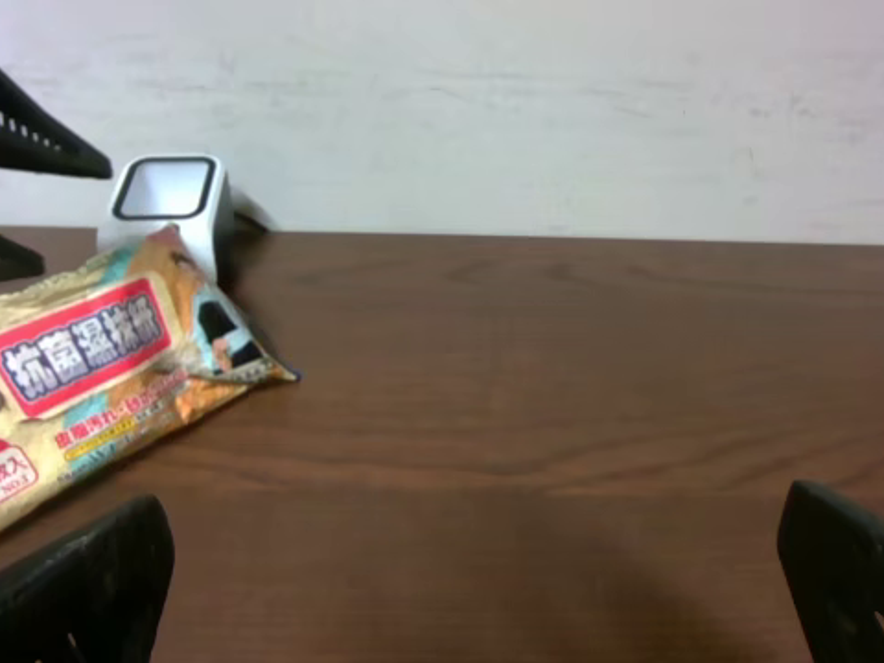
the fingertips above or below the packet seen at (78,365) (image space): below
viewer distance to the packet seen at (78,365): 12 inches
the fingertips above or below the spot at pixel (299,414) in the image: below
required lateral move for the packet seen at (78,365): left
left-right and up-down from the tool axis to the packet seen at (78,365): left 8 inches; down 3 inches
